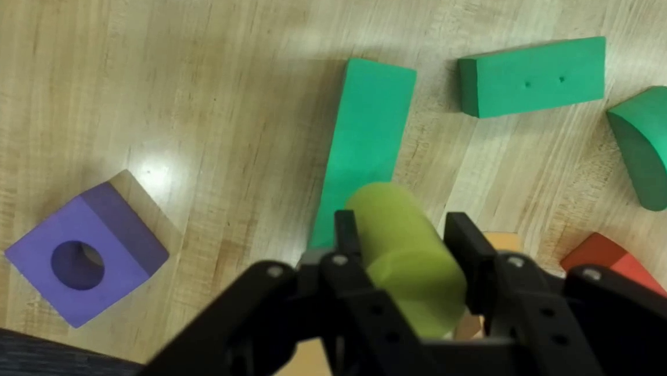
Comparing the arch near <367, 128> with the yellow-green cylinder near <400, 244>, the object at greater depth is the arch.
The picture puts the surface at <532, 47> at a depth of 0.26 m.
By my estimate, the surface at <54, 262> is 0.30 m from the camera.
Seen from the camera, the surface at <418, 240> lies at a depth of 0.15 m.
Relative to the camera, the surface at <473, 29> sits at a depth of 0.29 m.
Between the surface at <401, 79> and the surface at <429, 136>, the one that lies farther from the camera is the surface at <429, 136>.
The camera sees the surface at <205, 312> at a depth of 0.10 m.
